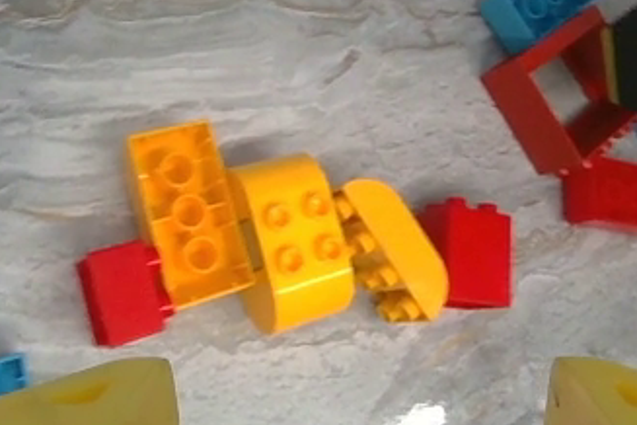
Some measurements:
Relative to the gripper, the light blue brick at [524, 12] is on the right.
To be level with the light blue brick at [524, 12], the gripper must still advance 28.9 centimetres.
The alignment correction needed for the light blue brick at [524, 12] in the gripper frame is 8.0 centimetres to the right and 4.5 centimetres down.
